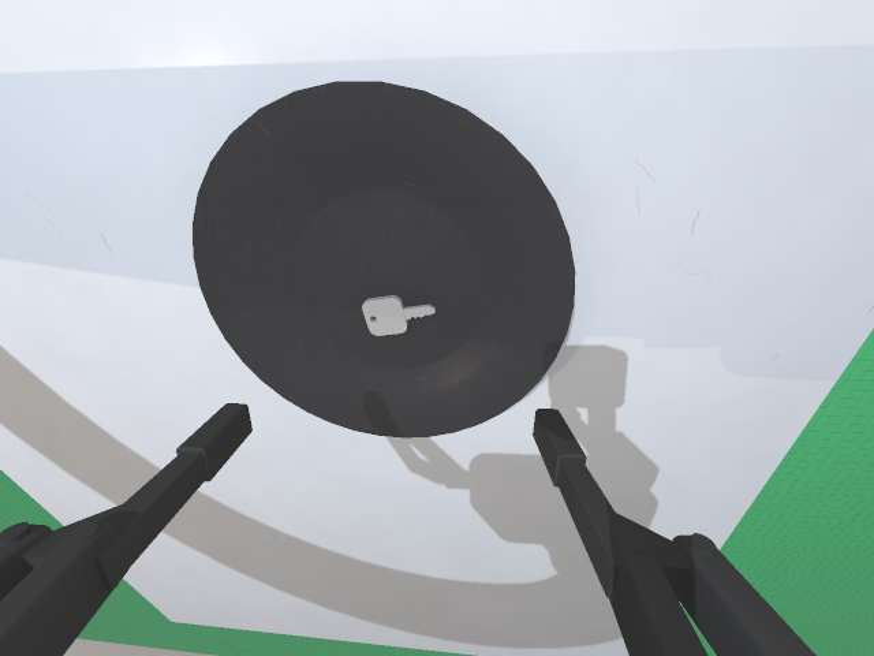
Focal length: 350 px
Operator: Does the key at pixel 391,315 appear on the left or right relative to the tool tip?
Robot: left
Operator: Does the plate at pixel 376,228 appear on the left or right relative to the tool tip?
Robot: left
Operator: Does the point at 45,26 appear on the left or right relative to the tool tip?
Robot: left
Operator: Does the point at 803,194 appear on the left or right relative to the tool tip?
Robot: right
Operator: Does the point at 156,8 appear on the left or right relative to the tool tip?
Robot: left
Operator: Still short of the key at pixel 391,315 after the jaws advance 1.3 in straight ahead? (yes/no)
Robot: yes
